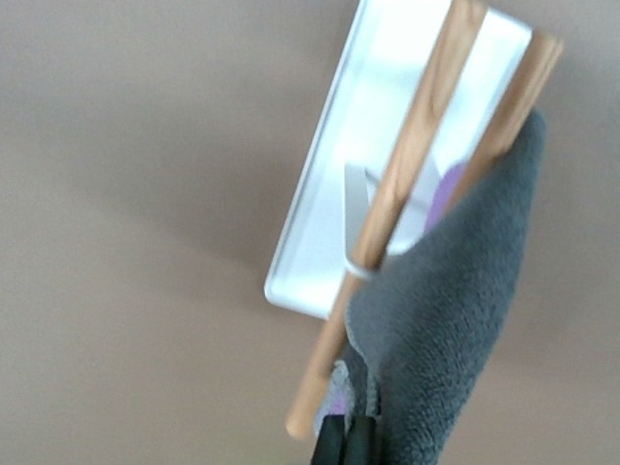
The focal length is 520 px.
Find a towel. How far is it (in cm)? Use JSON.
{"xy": [424, 323], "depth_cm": 18.4}
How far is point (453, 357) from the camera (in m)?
0.18
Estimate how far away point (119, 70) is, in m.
0.32
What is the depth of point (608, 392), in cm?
47.0
